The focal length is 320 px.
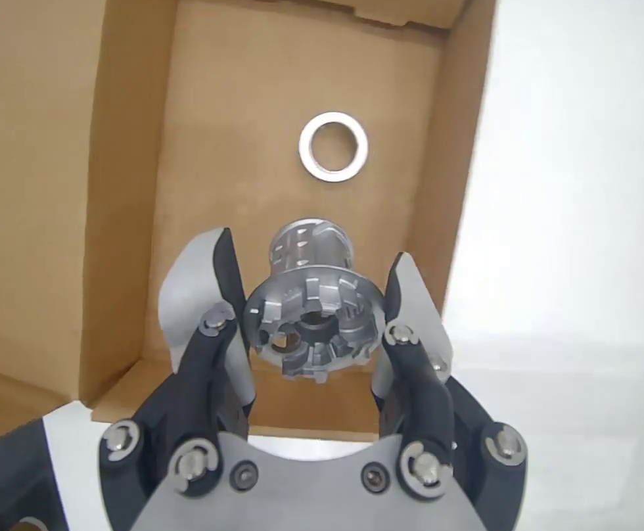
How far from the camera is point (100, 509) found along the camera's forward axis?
0.257 m

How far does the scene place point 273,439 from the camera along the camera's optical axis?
267mm

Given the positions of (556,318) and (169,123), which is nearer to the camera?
(169,123)

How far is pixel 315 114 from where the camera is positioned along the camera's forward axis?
23.3cm

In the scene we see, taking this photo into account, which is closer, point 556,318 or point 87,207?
point 87,207

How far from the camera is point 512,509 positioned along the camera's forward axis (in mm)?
66

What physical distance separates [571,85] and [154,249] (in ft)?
1.183

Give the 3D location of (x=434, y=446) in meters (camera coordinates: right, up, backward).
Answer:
(0.023, -0.037, -0.067)

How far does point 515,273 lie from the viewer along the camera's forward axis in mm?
275

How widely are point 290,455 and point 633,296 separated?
1.132 ft

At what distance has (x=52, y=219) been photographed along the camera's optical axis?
0.539 feet

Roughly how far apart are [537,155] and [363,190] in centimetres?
14.6

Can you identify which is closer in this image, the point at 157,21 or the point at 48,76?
the point at 48,76

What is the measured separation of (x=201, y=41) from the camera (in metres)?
0.212

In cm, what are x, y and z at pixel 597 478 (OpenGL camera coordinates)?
(28.7, -22.1, -32.7)

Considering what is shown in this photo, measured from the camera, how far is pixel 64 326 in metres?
0.172

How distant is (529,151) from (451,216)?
0.371ft
